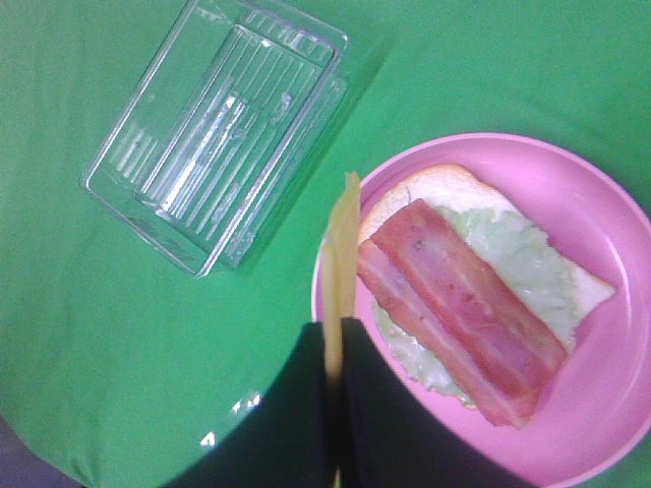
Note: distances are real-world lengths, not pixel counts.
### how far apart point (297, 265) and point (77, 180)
22.4 centimeters

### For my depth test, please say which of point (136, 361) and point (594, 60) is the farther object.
point (136, 361)

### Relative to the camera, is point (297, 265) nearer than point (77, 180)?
yes

